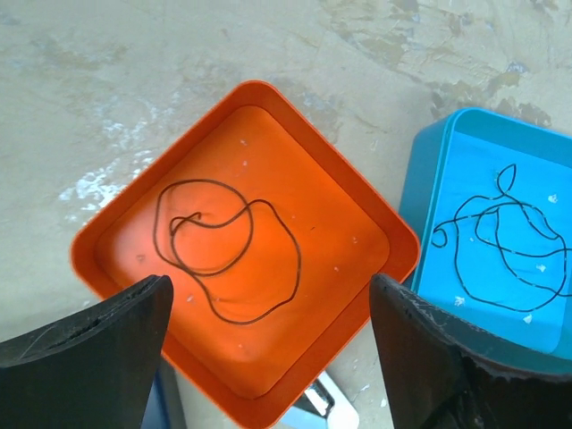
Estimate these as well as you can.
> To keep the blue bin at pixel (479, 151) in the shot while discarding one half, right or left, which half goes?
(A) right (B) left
(B) left
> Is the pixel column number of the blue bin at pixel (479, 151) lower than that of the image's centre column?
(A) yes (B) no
(B) no
